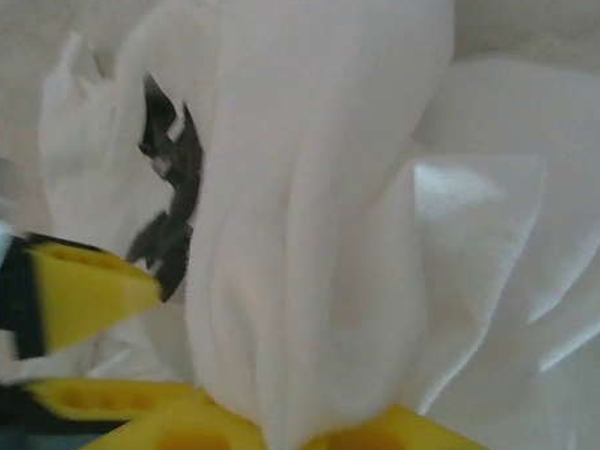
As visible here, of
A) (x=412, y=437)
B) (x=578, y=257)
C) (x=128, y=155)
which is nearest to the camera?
(x=412, y=437)

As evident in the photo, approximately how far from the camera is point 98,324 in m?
0.261

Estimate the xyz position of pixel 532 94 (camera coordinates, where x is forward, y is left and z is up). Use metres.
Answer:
(0.223, -0.099, 0.056)

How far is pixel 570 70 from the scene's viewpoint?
0.718 feet

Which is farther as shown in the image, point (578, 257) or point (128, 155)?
point (128, 155)

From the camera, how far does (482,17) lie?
0.241 m

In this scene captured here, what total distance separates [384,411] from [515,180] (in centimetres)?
15.9

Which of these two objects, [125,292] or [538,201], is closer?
[538,201]

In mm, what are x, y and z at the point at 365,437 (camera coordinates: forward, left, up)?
(73, -9, -29)

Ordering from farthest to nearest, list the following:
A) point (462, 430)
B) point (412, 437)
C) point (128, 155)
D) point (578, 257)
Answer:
1. point (128, 155)
2. point (462, 430)
3. point (578, 257)
4. point (412, 437)

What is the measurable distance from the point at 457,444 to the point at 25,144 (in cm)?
51.7

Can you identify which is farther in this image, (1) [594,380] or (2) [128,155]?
(2) [128,155]

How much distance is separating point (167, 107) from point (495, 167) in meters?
0.210

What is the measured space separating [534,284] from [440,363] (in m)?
0.050

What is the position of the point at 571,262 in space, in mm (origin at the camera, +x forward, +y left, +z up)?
(209, -107, -15)

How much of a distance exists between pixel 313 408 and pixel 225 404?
0.014 m

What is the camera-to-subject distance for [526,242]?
212 mm

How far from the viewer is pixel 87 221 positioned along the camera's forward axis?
40.2 centimetres

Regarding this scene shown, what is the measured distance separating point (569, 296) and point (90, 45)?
1.316 feet

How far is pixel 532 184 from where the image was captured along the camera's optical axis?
210 millimetres

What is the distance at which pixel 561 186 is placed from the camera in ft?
0.690

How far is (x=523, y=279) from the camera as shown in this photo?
214mm

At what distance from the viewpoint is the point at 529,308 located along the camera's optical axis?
0.708 feet
